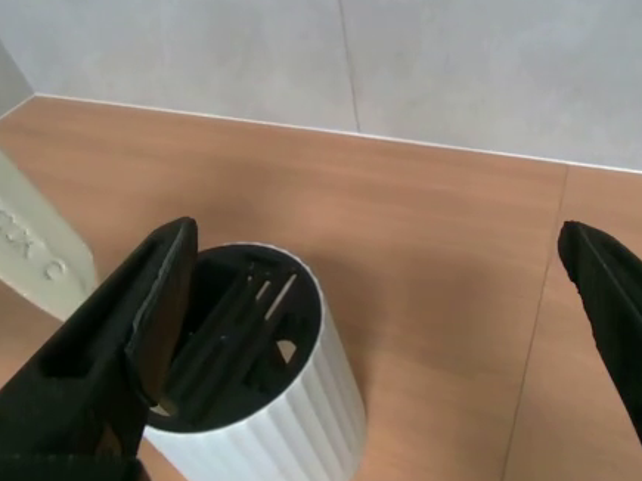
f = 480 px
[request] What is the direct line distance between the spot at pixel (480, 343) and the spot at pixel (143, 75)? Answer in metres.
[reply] 0.718 m.
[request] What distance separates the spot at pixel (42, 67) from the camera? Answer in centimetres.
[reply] 99.7 cm.
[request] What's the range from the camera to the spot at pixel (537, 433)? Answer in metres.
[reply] 0.427 m.
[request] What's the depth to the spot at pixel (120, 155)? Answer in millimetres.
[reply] 891 mm.
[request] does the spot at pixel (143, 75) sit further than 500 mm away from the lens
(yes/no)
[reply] Yes.
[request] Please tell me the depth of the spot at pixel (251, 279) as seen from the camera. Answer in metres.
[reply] 0.333 m.
